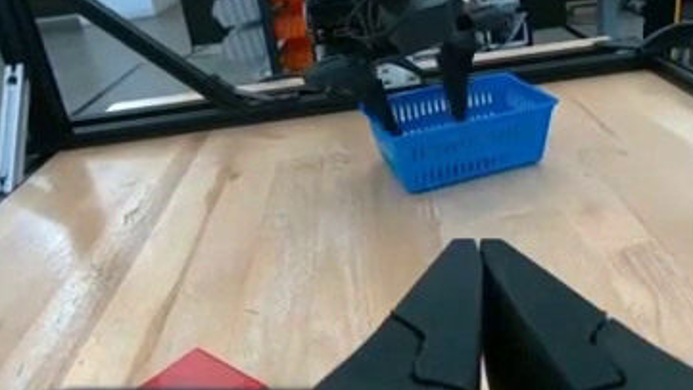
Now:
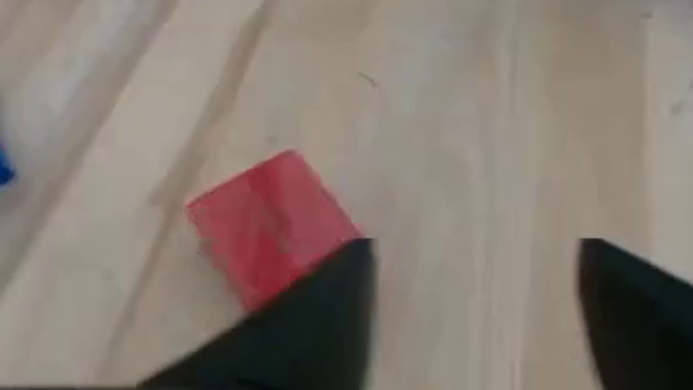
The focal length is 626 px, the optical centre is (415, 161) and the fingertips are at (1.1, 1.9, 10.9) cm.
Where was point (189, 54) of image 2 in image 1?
[117, 335]
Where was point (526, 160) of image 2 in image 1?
[371, 318]
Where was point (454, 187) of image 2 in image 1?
[323, 347]
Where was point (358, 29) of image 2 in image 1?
[239, 287]
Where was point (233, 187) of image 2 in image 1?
[157, 376]
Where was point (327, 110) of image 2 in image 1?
[223, 335]
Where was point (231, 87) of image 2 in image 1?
[150, 344]
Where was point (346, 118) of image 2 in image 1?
[238, 335]
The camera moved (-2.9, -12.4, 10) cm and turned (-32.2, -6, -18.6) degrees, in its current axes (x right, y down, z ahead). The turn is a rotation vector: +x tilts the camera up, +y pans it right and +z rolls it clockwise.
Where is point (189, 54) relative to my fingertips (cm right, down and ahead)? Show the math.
Same point in image 1: (117, 335)
Lens distortion: small
Corrected for the turn = (117, 335) rotated by (32.2, 6, 18.6) degrees = (201, -116)
Parallax in y = -116 - 54 = -170 px
Pixels from centre = -116 - 161 = -277 px
Depth = (focal length * move down - pixels from centre * move ahead) / parallax = (626 * (-12.4) - (-277) * 10) / (-170) = (-7762.4 - (-2770)) / (-170) = -4992.4 / (-170) = 29.4 cm
Right of the camera = (x - centre x) * depth / focal length = (189 - 415) * 29.4 / 626 = -10.6 cm
Down from the camera = (y - centre y) * depth / focal length = (54 - 161) * 29.4 / 626 = -5.0 cm
Offset = (right, down, depth) - fingertips = (-10.6, -5.0, 29.4) - (1.1, 1.9, 10.9) = (-11.7, -6.9, 18.5) cm
Would the fingertips close on that exact spot? no
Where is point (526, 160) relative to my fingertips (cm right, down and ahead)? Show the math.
Same point in image 1: (371, 318)
Lens distortion: small
Corrected for the turn = (371, 318) rotated by (32.2, 6, 18.6) degrees = (447, -50)
Parallax in y = -50 - 160 = -210 px
Pixels from centre = -50 - 161 = -211 px
Depth = (focal length * move down - pixels from centre * move ahead) / parallax = (626 * (-12.4) - (-211) * 10) / (-210) = (-7762.4 - (-2110)) / (-210) = -5652.4 / (-210) = 26.9 cm
Right of the camera = (x - centre x) * depth / focal length = (526 - 415) * 26.9 / 626 = 4.8 cm
Down from the camera = (y - centre y) * depth / focal length = (160 - 161) * 26.9 / 626 = 0.0 cm
Offset = (right, down, depth) - fingertips = (4.8, 0.0, 26.9) - (1.1, 1.9, 10.9) = (3.7, -1.9, 16.0) cm
Would the fingertips close on that exact spot? no
